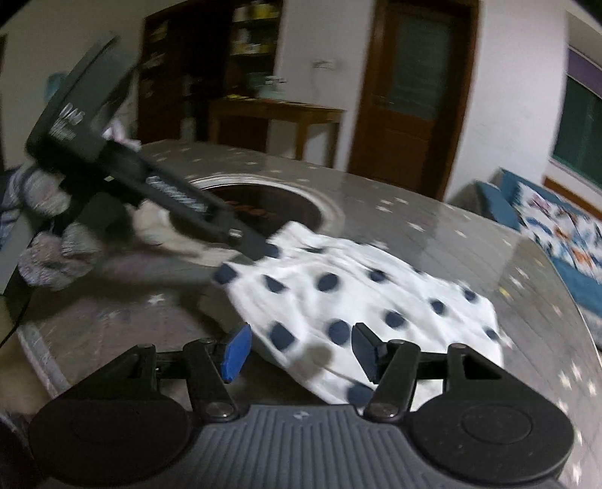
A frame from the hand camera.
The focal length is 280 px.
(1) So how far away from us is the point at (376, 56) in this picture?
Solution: 1.724 metres
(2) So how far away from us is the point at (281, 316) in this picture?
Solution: 0.193 metres
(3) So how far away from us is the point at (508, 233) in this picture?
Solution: 0.525 metres
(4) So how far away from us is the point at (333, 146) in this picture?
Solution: 2.275 metres
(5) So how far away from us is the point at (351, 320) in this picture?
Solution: 0.204 metres
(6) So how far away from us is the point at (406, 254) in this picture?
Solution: 0.364 metres
